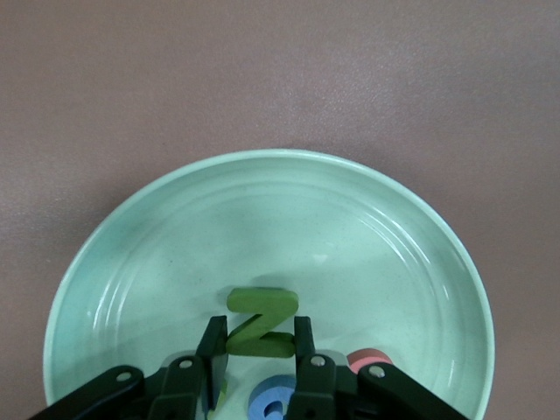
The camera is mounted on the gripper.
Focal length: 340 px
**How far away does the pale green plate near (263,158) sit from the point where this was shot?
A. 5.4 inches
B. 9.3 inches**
A

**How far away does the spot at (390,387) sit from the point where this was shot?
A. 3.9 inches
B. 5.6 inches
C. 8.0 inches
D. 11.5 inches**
A

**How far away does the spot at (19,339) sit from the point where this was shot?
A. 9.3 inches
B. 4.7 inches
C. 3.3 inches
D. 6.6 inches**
D

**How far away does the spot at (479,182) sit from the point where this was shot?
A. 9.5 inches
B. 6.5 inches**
B

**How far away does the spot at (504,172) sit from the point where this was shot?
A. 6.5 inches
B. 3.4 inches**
A

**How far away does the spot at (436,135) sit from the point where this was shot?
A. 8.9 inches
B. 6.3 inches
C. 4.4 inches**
B

